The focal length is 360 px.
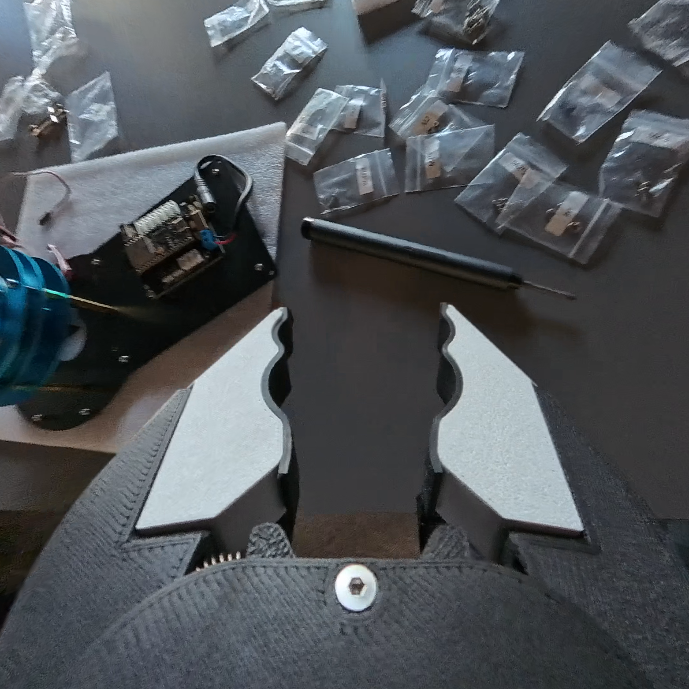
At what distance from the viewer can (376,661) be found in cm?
4.4

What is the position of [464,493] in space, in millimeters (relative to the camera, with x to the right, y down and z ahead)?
(23, 28, 66)

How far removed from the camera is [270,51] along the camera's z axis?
0.326 metres

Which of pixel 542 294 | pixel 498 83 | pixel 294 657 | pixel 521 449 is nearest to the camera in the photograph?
pixel 294 657

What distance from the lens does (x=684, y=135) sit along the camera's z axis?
19.9cm

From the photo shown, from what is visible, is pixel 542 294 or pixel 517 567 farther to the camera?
pixel 542 294

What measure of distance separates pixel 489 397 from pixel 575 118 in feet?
0.797

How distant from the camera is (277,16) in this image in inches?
12.98

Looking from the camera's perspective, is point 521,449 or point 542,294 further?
point 542,294

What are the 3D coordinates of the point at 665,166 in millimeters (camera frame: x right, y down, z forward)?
(194, -107, 201)

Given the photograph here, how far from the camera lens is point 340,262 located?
269 mm

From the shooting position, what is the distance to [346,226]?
10.16 inches

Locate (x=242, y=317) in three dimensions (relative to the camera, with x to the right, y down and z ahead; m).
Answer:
(-0.080, -0.022, 0.287)

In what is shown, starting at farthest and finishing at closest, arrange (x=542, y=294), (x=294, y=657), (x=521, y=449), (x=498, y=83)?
1. (x=498, y=83)
2. (x=542, y=294)
3. (x=521, y=449)
4. (x=294, y=657)

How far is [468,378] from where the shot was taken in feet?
0.304

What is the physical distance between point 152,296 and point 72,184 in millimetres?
207

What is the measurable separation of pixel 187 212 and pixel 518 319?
26.1 cm

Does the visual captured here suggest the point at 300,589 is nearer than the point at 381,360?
Yes

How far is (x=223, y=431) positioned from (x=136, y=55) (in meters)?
0.485

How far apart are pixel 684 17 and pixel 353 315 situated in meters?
0.285

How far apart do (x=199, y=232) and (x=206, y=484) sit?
251mm

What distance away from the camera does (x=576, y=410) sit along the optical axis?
201mm

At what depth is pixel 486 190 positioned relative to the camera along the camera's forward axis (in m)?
0.236
